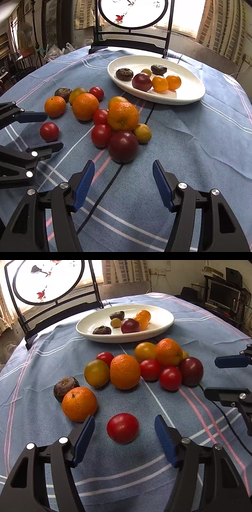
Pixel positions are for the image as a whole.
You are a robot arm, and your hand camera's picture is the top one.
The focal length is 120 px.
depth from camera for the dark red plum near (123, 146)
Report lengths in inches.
Approx. 5.2 inches.
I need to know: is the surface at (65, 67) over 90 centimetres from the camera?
No.
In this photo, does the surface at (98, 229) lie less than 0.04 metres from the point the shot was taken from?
No.
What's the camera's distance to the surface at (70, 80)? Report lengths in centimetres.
Approx. 28.9 centimetres.
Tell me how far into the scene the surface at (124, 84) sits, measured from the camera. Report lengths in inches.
Approx. 8.2 inches.
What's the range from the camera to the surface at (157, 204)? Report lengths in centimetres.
Approx. 11.4 centimetres.
